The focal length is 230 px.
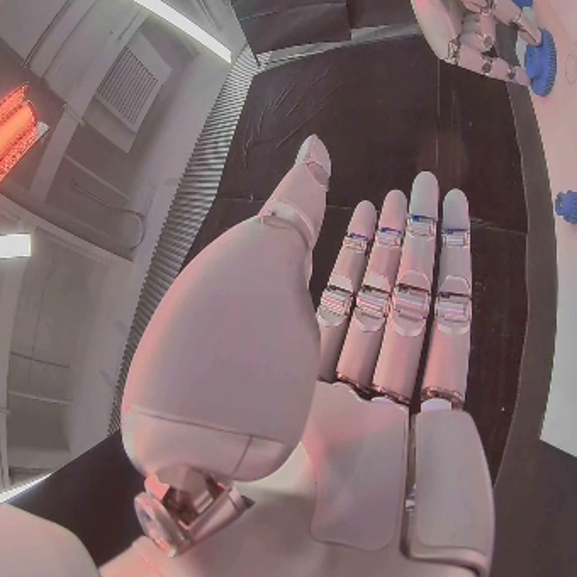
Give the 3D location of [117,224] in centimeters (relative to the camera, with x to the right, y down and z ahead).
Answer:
(-140.2, -37.4, 155.3)

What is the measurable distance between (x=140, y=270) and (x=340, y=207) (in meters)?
1.531

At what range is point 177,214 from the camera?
1437 mm

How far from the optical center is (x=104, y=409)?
137.0 cm

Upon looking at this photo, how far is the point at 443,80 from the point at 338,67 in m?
0.528

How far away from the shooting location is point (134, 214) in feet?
5.381

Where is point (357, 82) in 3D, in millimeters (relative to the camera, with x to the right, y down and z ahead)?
(318, -736, 839)

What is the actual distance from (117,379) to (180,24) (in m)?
2.090

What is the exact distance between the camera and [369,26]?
0.859 metres

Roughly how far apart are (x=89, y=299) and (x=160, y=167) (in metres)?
1.066

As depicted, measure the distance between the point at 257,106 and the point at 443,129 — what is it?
103.0 centimetres

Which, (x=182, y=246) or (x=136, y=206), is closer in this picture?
(x=182, y=246)

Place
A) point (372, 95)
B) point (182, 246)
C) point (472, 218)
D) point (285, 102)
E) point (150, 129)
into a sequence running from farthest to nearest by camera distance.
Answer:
point (150, 129)
point (182, 246)
point (285, 102)
point (372, 95)
point (472, 218)

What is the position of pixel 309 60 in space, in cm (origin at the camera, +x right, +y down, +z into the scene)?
(12.5, -102.2, 103.1)

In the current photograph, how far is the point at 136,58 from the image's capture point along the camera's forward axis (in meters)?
1.285

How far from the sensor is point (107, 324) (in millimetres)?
1516

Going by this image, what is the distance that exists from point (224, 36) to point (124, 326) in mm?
2450

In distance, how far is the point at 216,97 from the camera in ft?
5.293

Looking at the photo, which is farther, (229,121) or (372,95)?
(229,121)

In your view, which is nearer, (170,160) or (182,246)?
(182,246)

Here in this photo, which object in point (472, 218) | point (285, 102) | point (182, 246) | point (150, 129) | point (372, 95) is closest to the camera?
point (472, 218)

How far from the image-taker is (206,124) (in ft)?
5.047

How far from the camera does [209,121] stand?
1.527 meters
